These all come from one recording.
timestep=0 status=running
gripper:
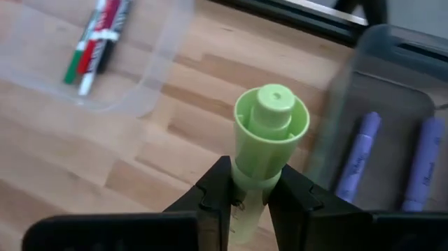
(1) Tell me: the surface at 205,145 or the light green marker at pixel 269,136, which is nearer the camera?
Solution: The light green marker at pixel 269,136
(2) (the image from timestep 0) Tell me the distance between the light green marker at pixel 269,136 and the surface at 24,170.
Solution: 36 cm
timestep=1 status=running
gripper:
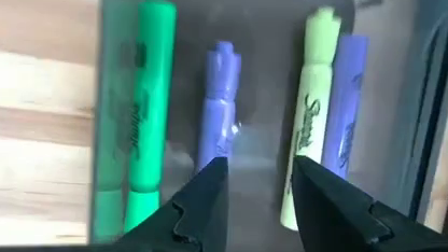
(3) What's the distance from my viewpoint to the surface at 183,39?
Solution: 19 cm
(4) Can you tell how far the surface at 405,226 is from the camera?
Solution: 6 cm
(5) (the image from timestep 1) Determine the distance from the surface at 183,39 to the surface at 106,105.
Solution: 5 cm
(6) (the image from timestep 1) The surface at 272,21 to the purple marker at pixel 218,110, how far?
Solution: 6 cm
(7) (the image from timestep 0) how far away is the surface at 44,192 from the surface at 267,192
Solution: 32 cm
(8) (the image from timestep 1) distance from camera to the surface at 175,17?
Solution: 18 cm
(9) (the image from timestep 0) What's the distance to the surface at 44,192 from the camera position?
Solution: 28 cm
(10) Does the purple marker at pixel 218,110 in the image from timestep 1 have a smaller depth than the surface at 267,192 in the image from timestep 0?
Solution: No
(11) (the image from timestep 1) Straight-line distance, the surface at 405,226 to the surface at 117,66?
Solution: 16 cm
